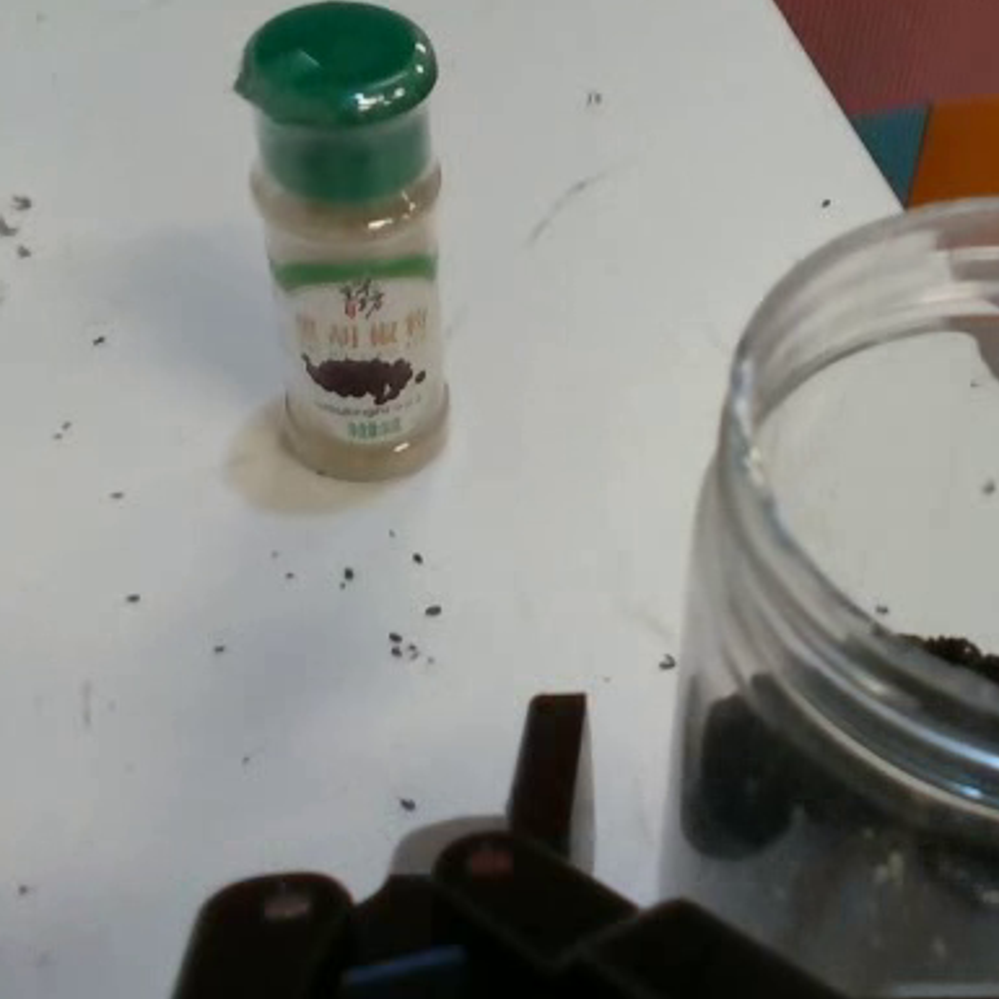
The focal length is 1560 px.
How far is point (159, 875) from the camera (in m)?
0.296
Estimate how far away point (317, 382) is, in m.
0.339
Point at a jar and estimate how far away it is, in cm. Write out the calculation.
Position in the image: (336, 76)
Edges: (268, 243), (434, 238)
Apparent size = √((434 - 268)² + (243 - 238)²) = 166 px
Real size ≈ 3.3 cm
Depth = focal length · real size / apparent size = 1560 · 3.3 / 166 = 31.0 cm
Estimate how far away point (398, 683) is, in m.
0.324
